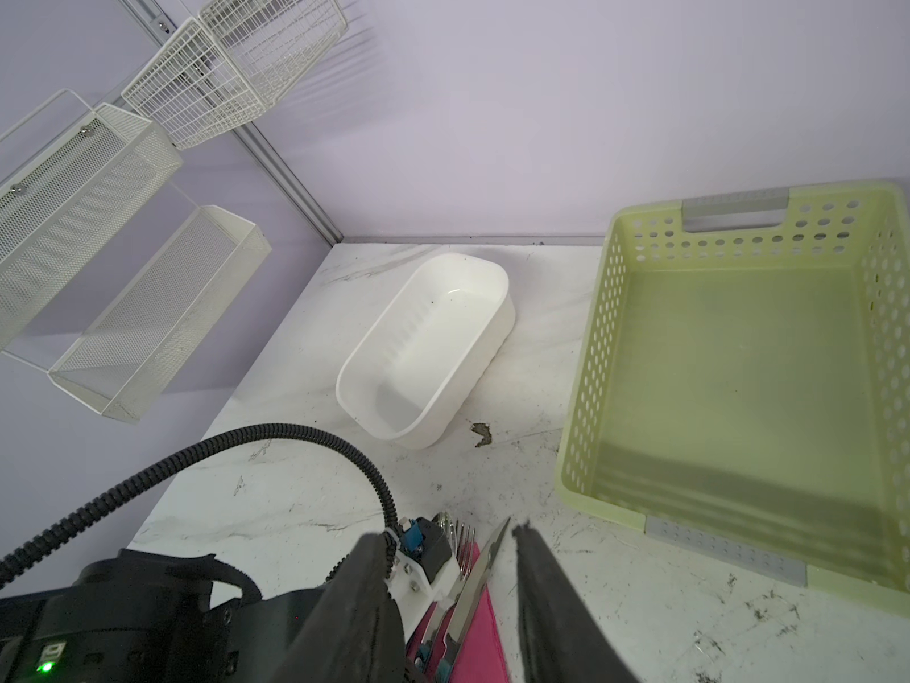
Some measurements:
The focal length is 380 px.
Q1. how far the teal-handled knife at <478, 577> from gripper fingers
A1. about 31.1 centimeters

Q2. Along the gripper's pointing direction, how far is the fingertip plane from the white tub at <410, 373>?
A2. about 39.1 centimeters

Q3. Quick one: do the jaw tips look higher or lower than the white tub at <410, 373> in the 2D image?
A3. lower

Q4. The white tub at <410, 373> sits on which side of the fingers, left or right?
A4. left

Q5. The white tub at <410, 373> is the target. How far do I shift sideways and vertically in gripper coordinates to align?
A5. left by 4.0 centimeters / down by 20.3 centimeters

